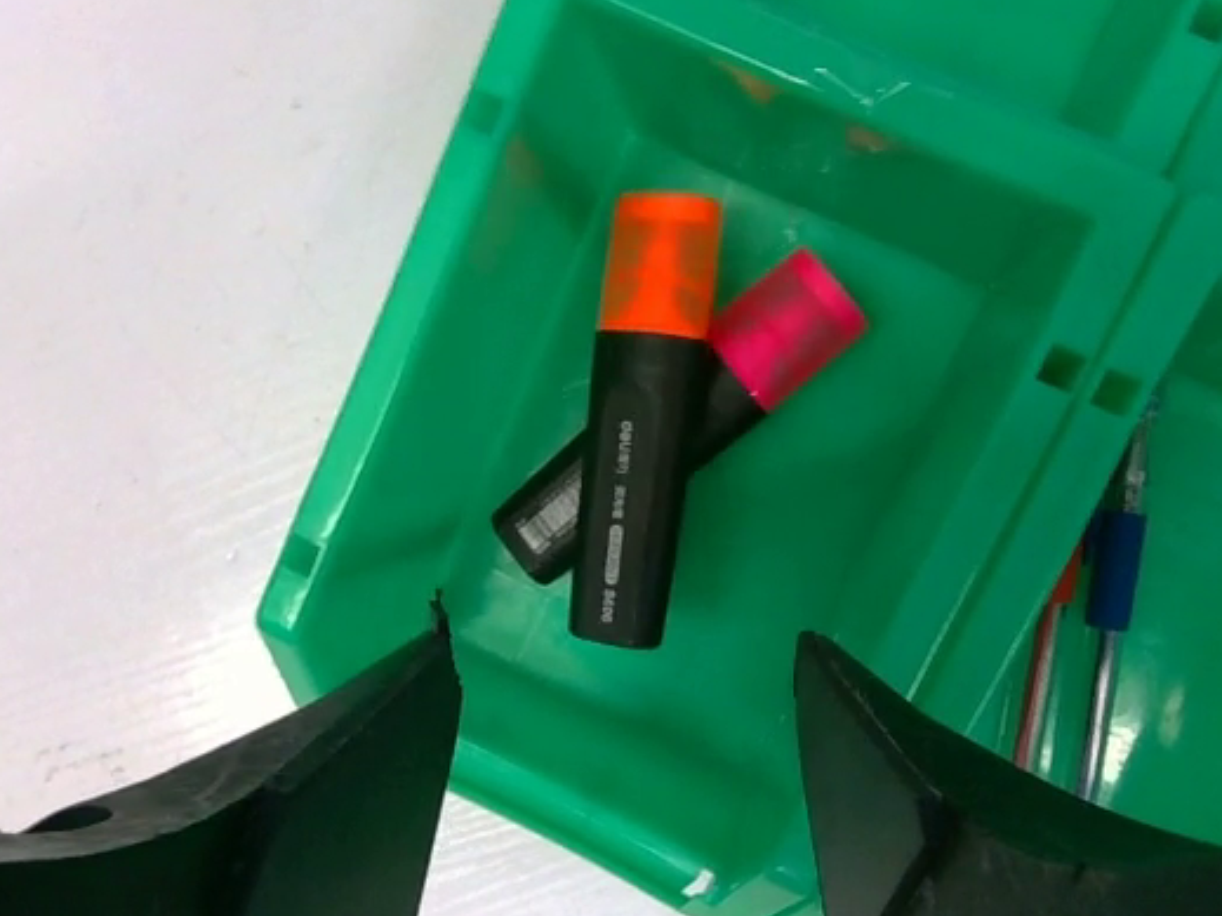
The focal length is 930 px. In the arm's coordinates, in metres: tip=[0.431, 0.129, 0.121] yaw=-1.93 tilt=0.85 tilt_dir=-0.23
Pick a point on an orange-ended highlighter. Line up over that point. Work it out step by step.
Orange-ended highlighter: at (643, 420)
Where the gripper would land: (692, 600)
Gap right in the picture ≈ -0.008 m
Gap up in the picture ≈ 0.045 m
Picture right, in the arm's axes = (cos(yaw), sin(yaw)) = (cos(-1.93), sin(-1.93)) = (-0.352, -0.936)
Picture up, in the arm's axes = (-sin(yaw), cos(yaw)) = (0.936, -0.352)
Move = gap right × picture right + gap up × picture up = -0.008 × (-0.352, -0.936) + 0.045 × (0.936, -0.352) = (0.045, -0.008) m
Goal = tip + move = (0.431, 0.129) + (0.045, -0.008) = (0.476, 0.121) m
Length of the move = √(0.045² + (-0.008)²) = 0.046 m
Lined up before moving (within 0.02 m)? 0.046 ≥ 0.02, so no
